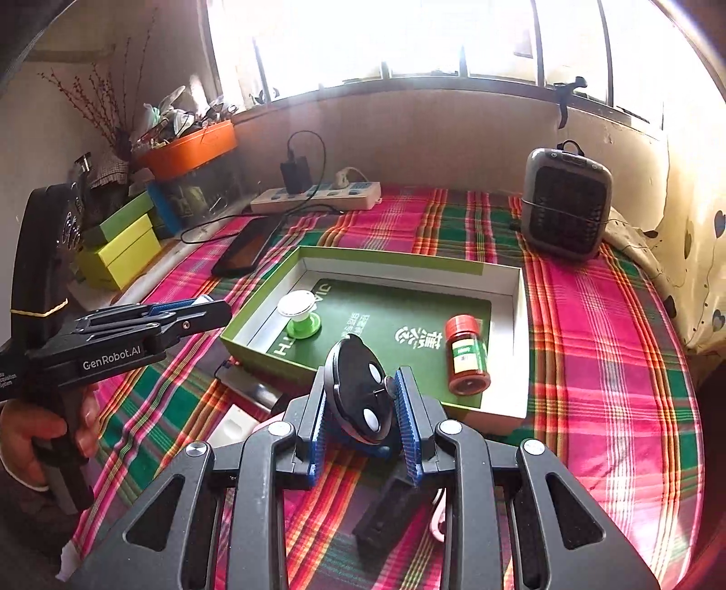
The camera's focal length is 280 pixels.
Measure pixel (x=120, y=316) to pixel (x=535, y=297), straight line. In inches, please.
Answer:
14.8
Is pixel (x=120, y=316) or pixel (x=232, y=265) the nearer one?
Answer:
pixel (x=120, y=316)
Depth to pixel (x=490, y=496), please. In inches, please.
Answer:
1.9
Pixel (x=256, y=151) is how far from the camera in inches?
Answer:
22.4
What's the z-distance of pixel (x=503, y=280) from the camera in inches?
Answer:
9.6
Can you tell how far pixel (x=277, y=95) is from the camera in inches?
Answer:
19.2
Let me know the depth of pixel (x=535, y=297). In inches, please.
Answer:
10.0
